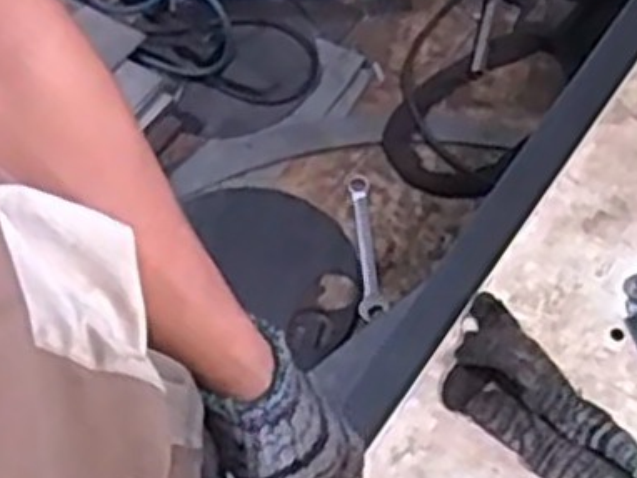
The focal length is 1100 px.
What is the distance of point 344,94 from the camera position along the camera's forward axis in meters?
2.20

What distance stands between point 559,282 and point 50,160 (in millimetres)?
556

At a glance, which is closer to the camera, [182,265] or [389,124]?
[182,265]

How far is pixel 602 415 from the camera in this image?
2.680 ft

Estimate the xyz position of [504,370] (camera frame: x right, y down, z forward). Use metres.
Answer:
(0.139, 0.099, 0.816)

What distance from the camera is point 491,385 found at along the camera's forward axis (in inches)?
33.37

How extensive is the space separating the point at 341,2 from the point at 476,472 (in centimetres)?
165.0

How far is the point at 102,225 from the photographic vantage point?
1.521ft

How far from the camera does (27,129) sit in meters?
0.44

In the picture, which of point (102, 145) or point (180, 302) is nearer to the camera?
point (102, 145)

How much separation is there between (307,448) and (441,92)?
1.65 meters

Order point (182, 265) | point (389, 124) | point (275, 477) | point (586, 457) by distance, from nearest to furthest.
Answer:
1. point (182, 265)
2. point (275, 477)
3. point (586, 457)
4. point (389, 124)

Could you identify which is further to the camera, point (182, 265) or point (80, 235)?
point (182, 265)

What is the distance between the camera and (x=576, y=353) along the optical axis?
0.87 meters

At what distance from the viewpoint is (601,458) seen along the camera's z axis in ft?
2.62

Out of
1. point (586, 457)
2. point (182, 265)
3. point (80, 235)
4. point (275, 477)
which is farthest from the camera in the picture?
point (586, 457)

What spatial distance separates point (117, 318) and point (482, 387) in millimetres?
445

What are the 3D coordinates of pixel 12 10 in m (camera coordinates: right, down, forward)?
(-0.114, -0.085, 0.418)

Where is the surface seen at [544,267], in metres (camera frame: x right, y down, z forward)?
(0.191, 0.024, 0.919)

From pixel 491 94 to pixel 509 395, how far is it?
4.557ft

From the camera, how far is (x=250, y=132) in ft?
6.95

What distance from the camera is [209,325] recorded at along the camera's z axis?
54.8 centimetres

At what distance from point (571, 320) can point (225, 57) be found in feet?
4.74
